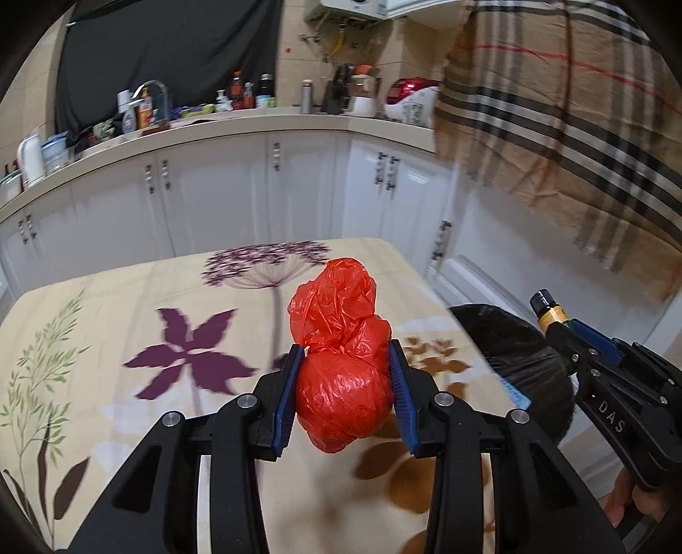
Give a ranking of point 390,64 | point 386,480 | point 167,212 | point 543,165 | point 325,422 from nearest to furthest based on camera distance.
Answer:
point 325,422 → point 386,480 → point 543,165 → point 167,212 → point 390,64

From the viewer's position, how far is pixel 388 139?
2.427 ft

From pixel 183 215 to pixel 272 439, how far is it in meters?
1.08

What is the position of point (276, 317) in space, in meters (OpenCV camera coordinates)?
(-0.068, 0.032, 0.253)

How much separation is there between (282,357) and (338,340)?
0.12 metres

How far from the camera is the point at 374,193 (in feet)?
3.05

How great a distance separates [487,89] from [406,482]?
0.62 meters

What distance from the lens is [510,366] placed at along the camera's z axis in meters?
0.38

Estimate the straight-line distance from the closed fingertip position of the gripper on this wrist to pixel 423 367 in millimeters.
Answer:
117

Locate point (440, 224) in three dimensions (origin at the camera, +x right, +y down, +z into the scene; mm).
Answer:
(253, -161, 644)

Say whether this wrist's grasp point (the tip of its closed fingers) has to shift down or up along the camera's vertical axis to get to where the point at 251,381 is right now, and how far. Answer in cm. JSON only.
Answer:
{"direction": "down", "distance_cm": 4.3}

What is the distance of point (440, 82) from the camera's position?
0.40 m

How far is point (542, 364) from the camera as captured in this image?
1.085 feet

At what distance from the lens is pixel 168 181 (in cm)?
76.7

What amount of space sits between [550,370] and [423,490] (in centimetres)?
33.6

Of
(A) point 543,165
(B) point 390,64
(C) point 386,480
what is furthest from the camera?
(B) point 390,64

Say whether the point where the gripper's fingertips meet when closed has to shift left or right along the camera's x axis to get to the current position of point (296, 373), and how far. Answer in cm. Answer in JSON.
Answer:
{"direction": "left", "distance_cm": 1.8}

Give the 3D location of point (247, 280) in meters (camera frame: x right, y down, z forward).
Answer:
(-0.115, -0.006, 0.295)

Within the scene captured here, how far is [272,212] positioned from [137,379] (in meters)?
0.98

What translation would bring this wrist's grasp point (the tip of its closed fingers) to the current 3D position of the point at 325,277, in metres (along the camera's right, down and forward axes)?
(-0.010, -0.039, 0.007)

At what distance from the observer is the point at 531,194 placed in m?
0.35

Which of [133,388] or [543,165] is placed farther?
[543,165]

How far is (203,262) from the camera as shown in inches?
12.48

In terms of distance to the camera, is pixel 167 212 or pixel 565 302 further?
pixel 167 212

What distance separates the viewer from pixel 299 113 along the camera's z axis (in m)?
1.24

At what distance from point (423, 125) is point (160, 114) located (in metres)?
1.32

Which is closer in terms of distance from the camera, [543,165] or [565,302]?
[543,165]
